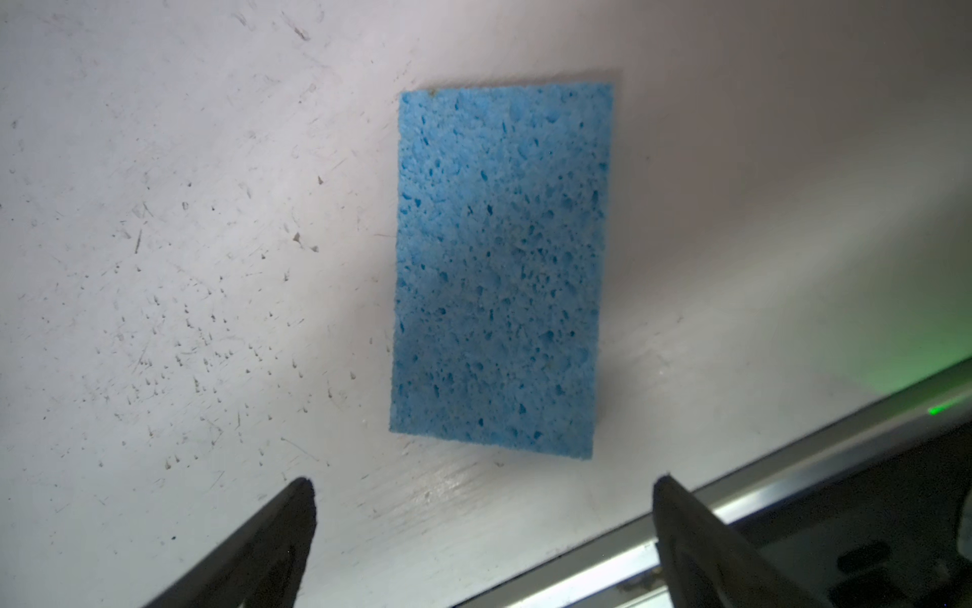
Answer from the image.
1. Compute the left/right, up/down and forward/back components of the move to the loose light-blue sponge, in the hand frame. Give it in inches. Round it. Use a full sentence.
The end effector reaches the loose light-blue sponge with its fingertips after moving 0 inches right, 2 inches up and 2 inches forward.
